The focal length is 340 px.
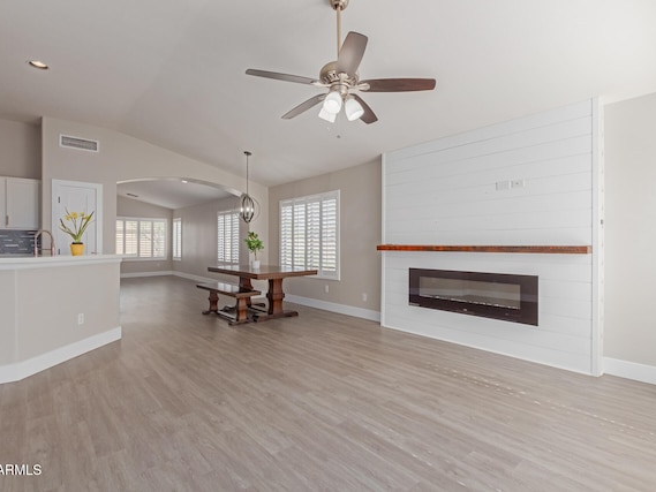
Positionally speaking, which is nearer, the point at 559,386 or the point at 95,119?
the point at 559,386

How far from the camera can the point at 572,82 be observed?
3077mm

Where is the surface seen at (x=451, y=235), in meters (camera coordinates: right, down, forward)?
(1.60, -0.13, 4.38)

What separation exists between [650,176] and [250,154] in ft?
17.8

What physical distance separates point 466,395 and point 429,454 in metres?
0.96

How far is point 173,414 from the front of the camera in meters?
2.51

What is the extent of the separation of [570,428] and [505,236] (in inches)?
82.3

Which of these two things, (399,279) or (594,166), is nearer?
(594,166)

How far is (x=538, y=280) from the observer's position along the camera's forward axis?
3.59 metres

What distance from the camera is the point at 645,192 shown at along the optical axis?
3113 millimetres

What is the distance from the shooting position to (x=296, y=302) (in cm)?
717

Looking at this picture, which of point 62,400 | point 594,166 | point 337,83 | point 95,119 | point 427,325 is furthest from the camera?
point 95,119

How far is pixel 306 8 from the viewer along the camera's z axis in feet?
8.95

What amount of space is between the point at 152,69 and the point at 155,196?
8.08 meters

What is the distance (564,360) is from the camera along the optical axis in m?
3.43

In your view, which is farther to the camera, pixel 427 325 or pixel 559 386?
pixel 427 325

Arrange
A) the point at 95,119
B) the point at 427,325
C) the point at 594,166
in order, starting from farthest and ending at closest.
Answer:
1. the point at 95,119
2. the point at 427,325
3. the point at 594,166

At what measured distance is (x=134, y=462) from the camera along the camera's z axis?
1.94 metres

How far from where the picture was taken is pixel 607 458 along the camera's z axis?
202 centimetres

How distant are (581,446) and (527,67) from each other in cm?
297

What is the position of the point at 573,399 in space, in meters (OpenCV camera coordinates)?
(2.02, 1.26, 2.78)

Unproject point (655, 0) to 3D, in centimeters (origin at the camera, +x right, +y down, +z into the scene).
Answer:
(216, -162, 222)

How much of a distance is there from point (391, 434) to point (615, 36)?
332 centimetres
